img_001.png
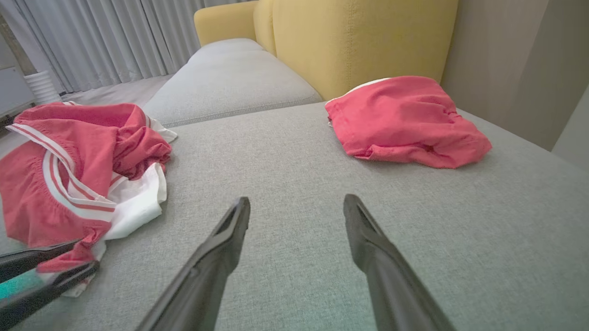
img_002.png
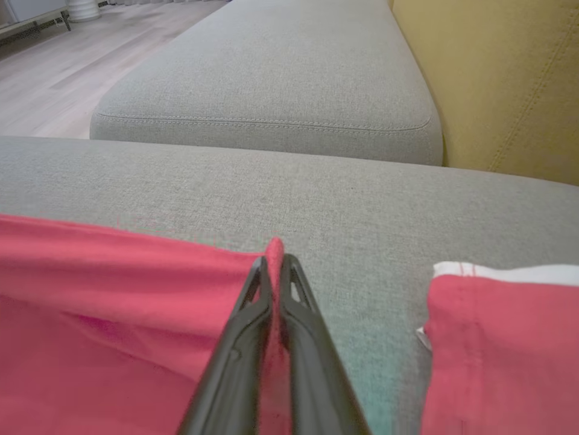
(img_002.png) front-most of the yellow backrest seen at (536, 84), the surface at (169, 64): The yellow backrest seen at (536, 84).
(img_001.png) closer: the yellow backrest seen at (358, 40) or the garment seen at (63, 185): The garment.
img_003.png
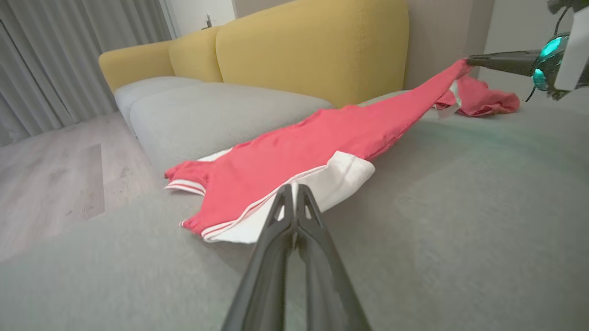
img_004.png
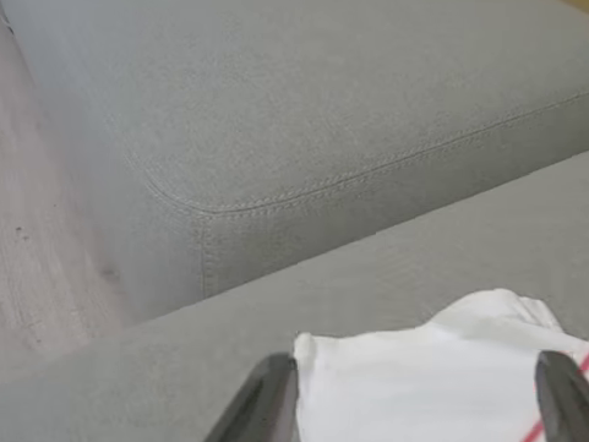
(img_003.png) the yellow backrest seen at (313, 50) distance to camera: 80.8 centimeters.
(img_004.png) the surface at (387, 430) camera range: 22.9 centimeters.
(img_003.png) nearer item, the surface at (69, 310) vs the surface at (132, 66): The surface at (69, 310).
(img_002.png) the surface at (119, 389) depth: 11.4 centimeters.
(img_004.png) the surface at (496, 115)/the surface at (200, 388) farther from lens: The surface at (496, 115).
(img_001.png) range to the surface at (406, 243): 18.2 centimeters.
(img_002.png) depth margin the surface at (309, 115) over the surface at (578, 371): 32.7 centimeters.
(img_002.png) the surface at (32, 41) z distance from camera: 215.3 centimeters.
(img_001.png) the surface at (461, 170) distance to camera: 24.8 centimeters.
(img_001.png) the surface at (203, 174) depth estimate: 26.8 centimeters.
